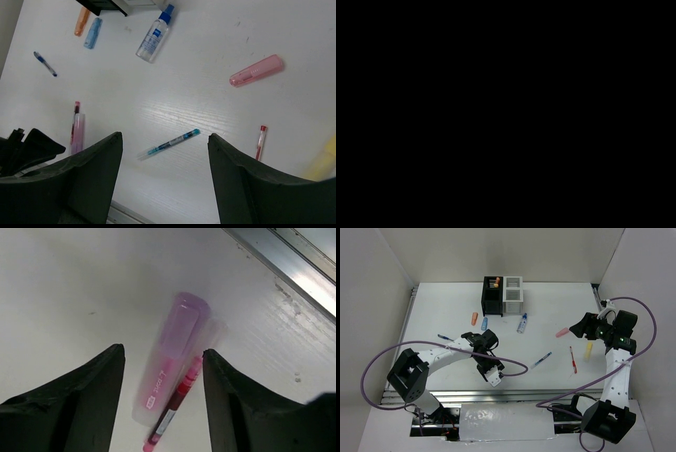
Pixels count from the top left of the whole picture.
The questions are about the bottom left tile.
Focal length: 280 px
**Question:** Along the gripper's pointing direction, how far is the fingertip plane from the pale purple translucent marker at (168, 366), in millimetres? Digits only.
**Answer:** 22

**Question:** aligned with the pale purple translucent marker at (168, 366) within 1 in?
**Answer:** Nope.

